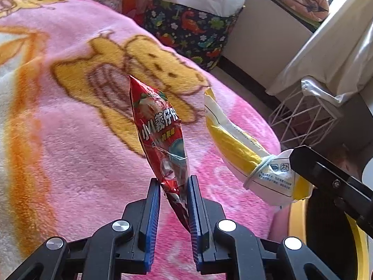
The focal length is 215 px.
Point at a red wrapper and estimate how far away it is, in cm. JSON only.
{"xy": [162, 136], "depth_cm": 12.2}
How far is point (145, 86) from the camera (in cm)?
12.6
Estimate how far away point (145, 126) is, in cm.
12.1
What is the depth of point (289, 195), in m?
0.131
